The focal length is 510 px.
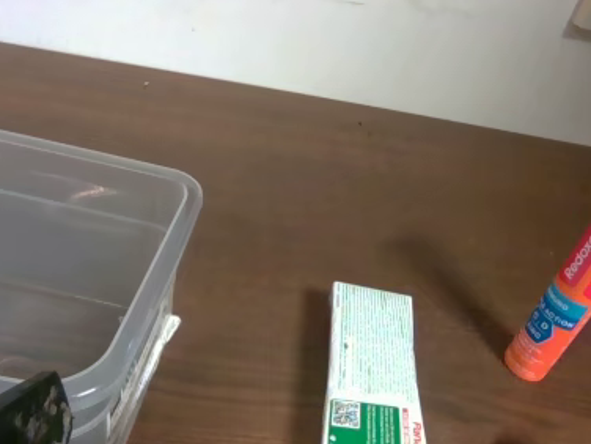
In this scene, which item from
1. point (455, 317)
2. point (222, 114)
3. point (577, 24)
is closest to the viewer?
point (455, 317)

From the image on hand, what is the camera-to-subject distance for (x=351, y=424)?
0.24 m

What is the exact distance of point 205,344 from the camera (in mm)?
296

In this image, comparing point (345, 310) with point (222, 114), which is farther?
point (222, 114)

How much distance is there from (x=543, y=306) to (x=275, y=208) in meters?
0.21

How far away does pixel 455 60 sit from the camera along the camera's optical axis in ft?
1.93

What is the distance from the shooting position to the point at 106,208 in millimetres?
260

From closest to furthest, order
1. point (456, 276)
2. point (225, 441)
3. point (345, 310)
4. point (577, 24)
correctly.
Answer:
1. point (225, 441)
2. point (345, 310)
3. point (456, 276)
4. point (577, 24)

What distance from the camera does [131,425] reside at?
248mm

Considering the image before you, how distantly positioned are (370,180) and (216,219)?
0.16m

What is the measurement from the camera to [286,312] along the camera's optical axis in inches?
12.92

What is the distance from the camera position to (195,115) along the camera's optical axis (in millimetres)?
513

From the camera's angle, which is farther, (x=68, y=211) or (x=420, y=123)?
(x=420, y=123)

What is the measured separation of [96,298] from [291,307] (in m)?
0.12

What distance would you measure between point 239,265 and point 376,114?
0.33m

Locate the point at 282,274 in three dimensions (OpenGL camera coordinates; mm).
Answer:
(-9, -36, -356)

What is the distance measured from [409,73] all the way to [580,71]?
0.21 metres

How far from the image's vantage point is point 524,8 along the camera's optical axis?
0.55 meters

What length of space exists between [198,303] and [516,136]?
0.49 metres

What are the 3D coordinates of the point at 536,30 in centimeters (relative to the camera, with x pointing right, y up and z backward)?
(27.6, 21.9, -56.8)

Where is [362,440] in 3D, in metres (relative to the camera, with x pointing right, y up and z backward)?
(0.031, -0.100, -0.235)

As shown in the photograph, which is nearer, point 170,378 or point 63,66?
point 170,378

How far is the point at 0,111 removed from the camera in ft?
1.48
